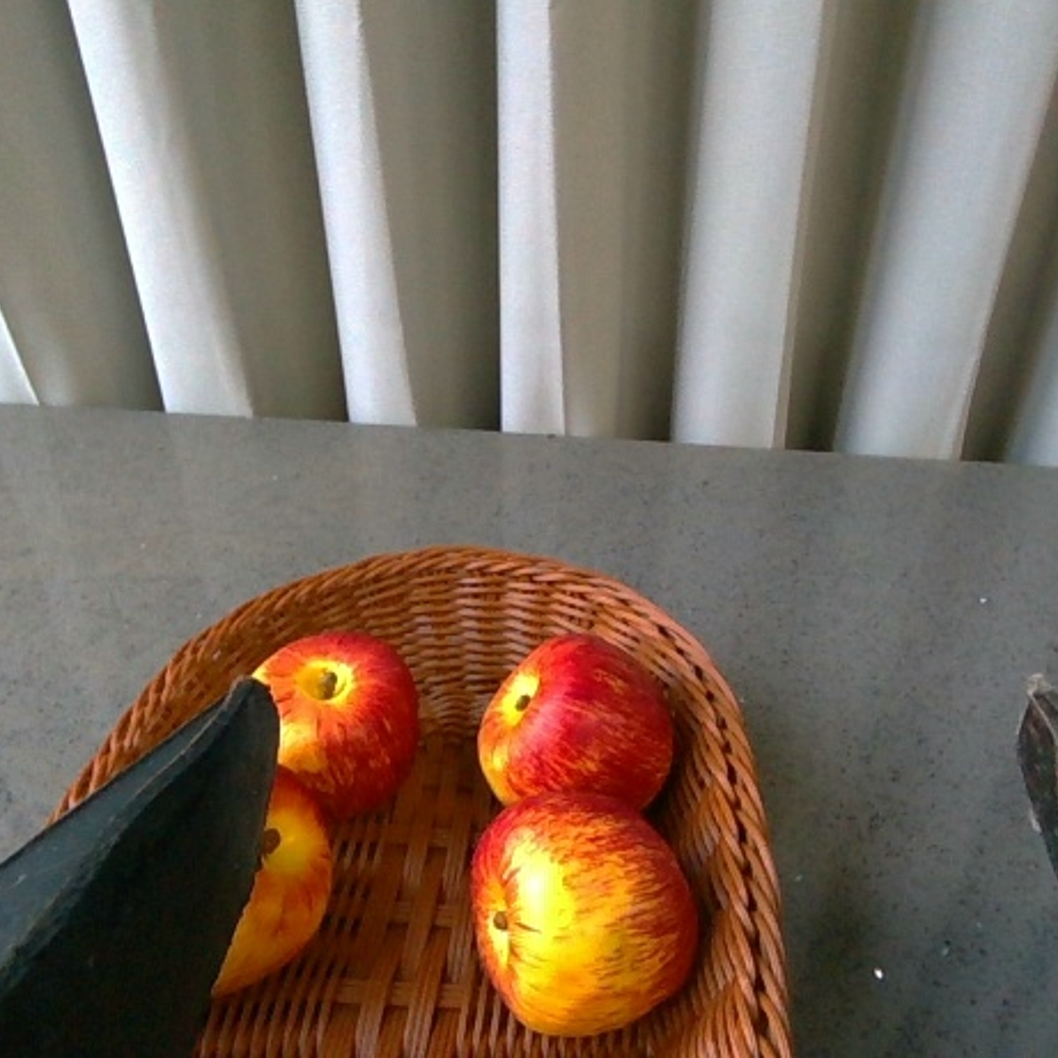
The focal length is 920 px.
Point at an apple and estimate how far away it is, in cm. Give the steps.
Pixel: (586, 921)
Opposite edges: (475, 937), (687, 885)
Apparent span = sqrt((687 - 475)^2 + (937 - 885)^2) = 218 px
Real span ≈ 6.7 cm
Depth = focal length * real span / apparent span = 920 * 6.7 / 218 = 28.3 cm
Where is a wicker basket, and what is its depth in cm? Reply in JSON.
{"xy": [386, 983], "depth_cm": 31.1}
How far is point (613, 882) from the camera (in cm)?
26.8
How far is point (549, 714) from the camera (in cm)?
32.7
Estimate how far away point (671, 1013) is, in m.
0.29
